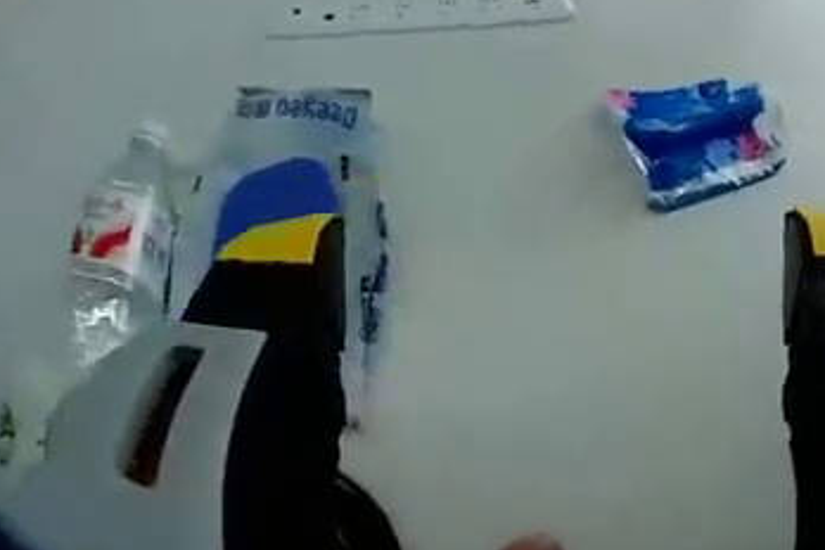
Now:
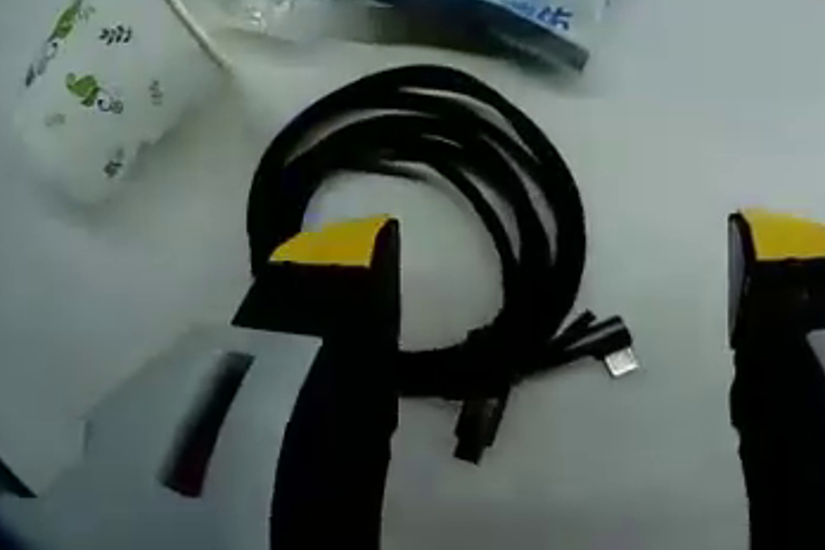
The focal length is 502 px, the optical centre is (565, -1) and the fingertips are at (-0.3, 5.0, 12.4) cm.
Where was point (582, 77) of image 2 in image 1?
[361, 432]
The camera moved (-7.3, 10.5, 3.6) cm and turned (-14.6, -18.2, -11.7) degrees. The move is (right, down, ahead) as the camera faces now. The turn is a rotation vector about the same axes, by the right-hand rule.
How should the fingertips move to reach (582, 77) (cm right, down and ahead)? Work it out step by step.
Match in image 1: (361, 432)
Lens distortion: too large to triangulate
Estimated depth ≈ 19.1 cm
Right of the camera = (x − centre x) × depth ÷ focal length = (582 − 565) × 19.1 ÷ 502 = 0.6 cm
Down from the camera = (y − centre y) × depth ÷ focal length = (77 − (-1)) × 19.1 ÷ 502 = 3.0 cm
From the fingertips = (right, down, depth) − fingertips = (0.6, 3.0, 19.1) − (-0.3, 5.0, 12.4) = (0.9, -2.0, 6.7) cm
Between the fingers? no
